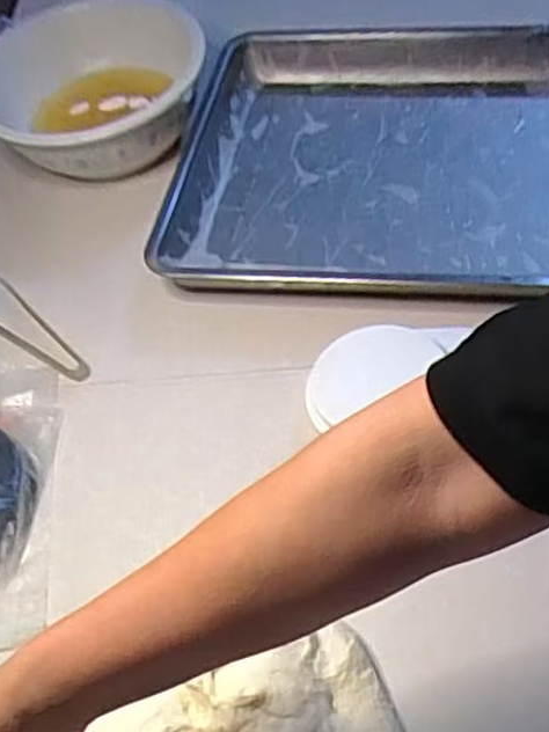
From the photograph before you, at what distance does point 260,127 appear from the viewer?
1000 millimetres

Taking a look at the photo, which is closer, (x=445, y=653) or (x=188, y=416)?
(x=445, y=653)

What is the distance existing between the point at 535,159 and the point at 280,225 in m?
0.296

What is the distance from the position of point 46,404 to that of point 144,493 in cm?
15.0

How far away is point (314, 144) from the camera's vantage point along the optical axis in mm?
952

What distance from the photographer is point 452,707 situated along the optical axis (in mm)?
493

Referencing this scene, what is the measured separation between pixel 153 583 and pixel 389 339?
15.35 inches

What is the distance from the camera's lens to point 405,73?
992mm

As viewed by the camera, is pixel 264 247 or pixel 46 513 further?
pixel 264 247

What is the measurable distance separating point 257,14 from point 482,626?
4.676 ft

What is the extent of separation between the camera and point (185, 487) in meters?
0.665

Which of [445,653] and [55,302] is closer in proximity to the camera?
[445,653]

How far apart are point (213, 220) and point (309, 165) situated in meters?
0.137

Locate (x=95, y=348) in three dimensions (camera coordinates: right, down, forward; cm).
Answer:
(-17.2, -1.0, 79.2)

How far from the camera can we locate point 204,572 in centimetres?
33.8

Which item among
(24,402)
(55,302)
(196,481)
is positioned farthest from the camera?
(55,302)

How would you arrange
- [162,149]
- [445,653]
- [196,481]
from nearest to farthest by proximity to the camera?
[445,653] < [196,481] < [162,149]

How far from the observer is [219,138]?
966 millimetres

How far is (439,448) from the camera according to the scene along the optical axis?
30.4 centimetres

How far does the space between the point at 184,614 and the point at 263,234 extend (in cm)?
58.1

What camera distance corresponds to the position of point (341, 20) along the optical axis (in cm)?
162.8

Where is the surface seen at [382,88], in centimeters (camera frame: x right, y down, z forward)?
(14.3, -33.5, 101.4)

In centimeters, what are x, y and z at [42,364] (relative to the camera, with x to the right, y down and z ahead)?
(-22.4, 0.7, 79.2)
